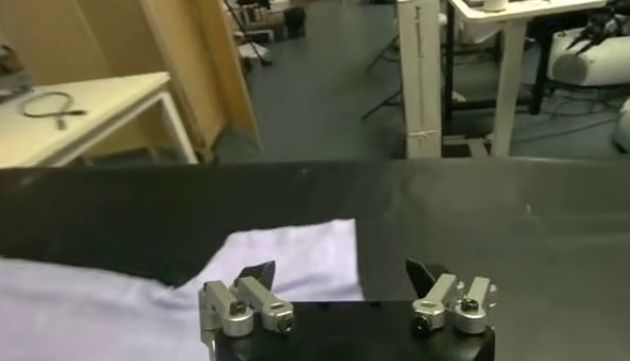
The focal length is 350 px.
Judging by depth only, is the sleeve at <303, 255> nearer to the viewer than the surface at <218, 42>? Reply YES or NO.
YES.
Judging by depth only, is the surface at <373, 168> nearer to the viewer than the surface at <178, 146>? Reply YES or NO.
YES.
Judging by depth only, is the surface at <172, 342> nearer to the viewer than the surface at <52, 22>? Reply YES or NO.
YES.
Judging by depth only, is the surface at <482, 110> nearer to the viewer than the surface at <107, 116>? Reply YES or NO.
NO.
From the surface at <482, 110>, how far is the sleeve at <303, 255> (inches)? A rough figure will do.
About 88 inches.
Judging from the image, how far is the surface at <107, 116> from the surface at <52, 22> (inches)? A rough figure will do.
About 63 inches.
In the actual world, the surface at <172, 342> is how far from the surface at <373, 168> (inches)? A rough figure will do.
About 12 inches.
